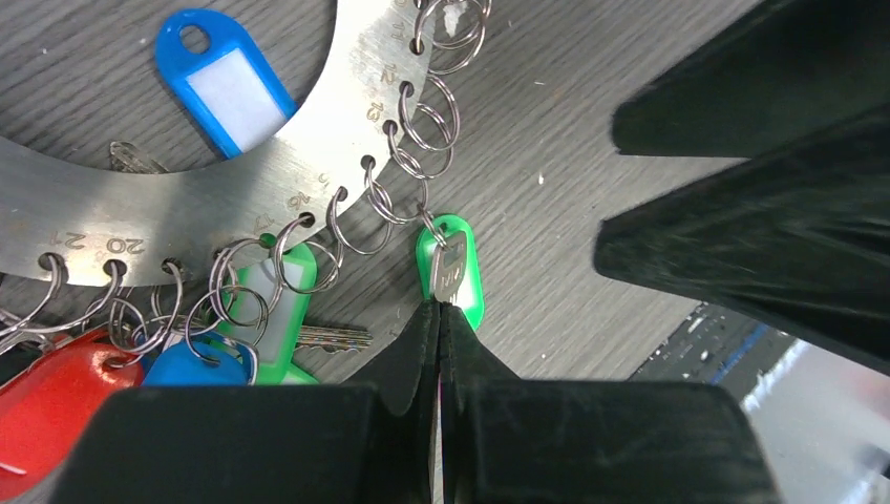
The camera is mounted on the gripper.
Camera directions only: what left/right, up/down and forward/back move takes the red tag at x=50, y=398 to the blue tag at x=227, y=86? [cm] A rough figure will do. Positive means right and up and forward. +4, +7, +0
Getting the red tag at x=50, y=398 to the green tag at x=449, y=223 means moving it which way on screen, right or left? right
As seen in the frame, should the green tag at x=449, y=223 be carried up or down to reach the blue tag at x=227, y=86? up
